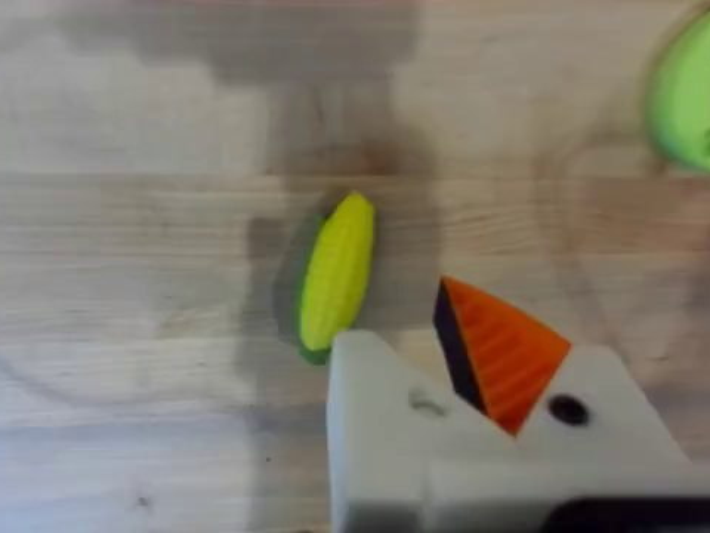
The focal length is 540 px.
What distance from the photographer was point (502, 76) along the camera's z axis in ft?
0.962

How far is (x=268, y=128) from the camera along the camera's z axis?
0.274 metres

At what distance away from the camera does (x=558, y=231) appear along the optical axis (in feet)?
1.088

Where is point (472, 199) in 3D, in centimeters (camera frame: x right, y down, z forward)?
(6.6, -3.8, 31.2)

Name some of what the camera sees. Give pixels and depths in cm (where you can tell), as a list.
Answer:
- yellow-green vegetable (336,274): 27.6 cm
- bare white holder (380,407)

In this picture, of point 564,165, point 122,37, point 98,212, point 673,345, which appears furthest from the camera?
point 673,345

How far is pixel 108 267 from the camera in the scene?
277 millimetres

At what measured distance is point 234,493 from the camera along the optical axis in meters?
0.336

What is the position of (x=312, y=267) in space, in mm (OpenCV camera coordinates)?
(-22, 0, 279)

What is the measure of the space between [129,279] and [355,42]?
17.0cm

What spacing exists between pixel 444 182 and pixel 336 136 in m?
0.067

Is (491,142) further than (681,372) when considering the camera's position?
No

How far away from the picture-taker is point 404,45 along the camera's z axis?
276 millimetres

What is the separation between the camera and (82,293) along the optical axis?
0.911 ft

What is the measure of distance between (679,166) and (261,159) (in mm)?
246

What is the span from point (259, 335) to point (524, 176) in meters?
0.176

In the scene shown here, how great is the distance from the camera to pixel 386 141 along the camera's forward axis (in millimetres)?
290

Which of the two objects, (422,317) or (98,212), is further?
(422,317)
